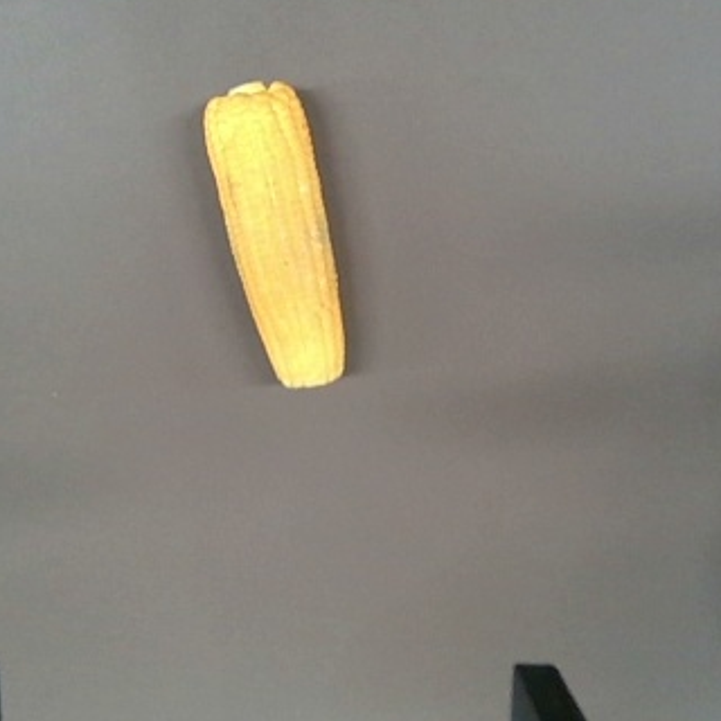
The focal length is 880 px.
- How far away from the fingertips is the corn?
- 0.288 m.
